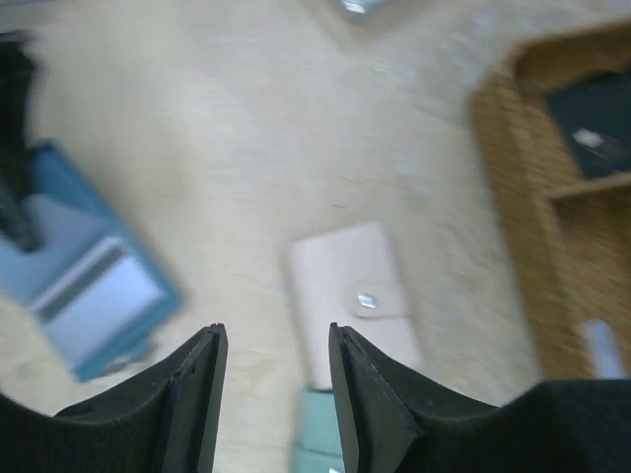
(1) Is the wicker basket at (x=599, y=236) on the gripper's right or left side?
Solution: right
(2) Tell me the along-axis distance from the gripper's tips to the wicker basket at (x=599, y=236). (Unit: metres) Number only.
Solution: 0.15
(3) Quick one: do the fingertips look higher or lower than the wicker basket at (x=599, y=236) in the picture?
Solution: lower
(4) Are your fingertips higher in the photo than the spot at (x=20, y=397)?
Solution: yes
